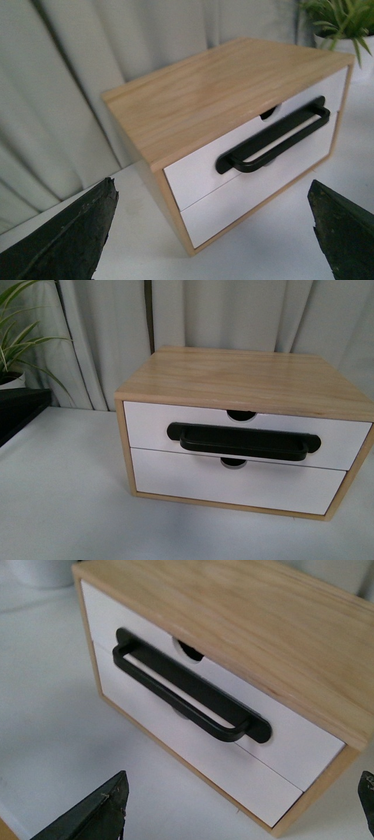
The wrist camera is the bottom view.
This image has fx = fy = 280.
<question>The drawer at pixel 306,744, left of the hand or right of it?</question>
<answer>right</answer>
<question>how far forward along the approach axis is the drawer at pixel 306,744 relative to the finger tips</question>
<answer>4.6 in</answer>
